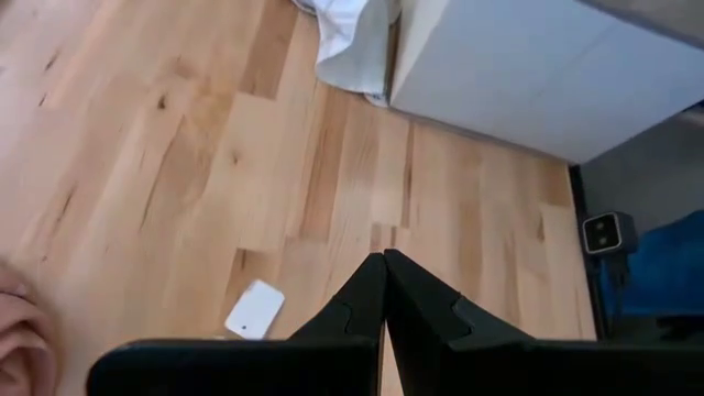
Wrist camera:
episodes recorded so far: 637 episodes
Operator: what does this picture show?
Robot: a wooden surface seen from above a black gripper, with a small white rectangular item on it and a white boxy object at the top.
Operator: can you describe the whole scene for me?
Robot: a black gripper reaches in from the bottom over a light wooden surface, with a small flat white object lying near it. there's a big white boxy thing and some white cloth at the top, and a bit of pinkish fabric at the left edge. on the right, past the edge of the wood, there's a small dark device with a square face and something blue.
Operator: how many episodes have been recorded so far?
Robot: 637 episodes have been recorded so far.
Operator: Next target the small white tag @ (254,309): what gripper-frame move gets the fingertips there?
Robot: 0.103 m to the left, then 0.149 m down, then 0.175 m forward
